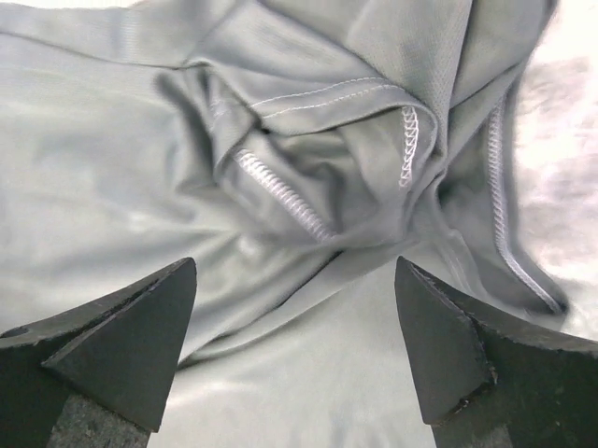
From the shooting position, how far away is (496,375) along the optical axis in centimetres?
6.8

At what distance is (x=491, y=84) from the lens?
169mm

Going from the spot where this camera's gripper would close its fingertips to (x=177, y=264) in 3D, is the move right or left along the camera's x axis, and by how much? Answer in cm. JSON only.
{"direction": "left", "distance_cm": 4.2}

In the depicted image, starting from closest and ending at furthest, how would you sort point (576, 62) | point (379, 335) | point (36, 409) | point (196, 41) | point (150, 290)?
point (36, 409), point (150, 290), point (576, 62), point (196, 41), point (379, 335)

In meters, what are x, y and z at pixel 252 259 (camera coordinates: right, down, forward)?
(-0.031, 0.022, 0.215)

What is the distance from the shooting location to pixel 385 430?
228mm

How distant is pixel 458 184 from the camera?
0.18 meters

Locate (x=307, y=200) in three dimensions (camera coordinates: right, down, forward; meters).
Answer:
(0.001, -0.012, 0.200)

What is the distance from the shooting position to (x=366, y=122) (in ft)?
0.60

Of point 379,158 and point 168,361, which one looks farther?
point 379,158

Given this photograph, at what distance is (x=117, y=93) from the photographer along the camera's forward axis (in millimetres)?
204

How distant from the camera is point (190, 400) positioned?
25.1 cm

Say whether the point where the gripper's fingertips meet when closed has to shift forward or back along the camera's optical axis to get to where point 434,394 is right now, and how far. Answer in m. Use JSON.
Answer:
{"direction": "back", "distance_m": 0.048}

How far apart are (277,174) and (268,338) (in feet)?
0.33

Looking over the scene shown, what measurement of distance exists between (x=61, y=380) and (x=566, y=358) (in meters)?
0.09

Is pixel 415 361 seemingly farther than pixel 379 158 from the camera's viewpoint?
No

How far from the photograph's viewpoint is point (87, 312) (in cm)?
8.9

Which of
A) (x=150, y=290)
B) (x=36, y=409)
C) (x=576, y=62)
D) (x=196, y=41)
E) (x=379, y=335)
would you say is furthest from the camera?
(x=379, y=335)

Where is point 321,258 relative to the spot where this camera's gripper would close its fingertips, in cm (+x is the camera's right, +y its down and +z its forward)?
(1.4, 0.2, 5.7)

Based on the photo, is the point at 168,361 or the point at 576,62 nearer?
the point at 168,361

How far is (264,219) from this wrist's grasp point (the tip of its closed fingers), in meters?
0.06

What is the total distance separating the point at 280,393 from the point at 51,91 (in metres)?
0.23

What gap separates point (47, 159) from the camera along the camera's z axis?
22.4cm

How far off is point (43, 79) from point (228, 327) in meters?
0.18

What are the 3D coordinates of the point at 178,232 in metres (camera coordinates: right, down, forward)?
(-0.076, 0.006, 0.219)

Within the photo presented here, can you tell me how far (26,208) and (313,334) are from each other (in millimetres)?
201

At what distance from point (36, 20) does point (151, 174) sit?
0.341 ft
